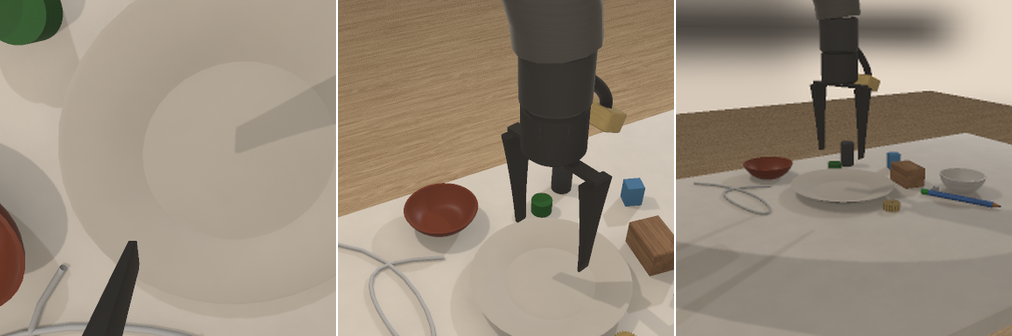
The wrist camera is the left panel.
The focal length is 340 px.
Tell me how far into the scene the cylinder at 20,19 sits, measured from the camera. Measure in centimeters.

~15.5cm

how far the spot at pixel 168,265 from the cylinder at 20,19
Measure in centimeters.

~15.4cm

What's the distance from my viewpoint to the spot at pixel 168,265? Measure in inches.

~8.5in

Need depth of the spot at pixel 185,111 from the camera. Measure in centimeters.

~18.3cm

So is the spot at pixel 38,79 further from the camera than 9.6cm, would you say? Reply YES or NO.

YES

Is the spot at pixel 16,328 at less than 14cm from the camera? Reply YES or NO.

NO

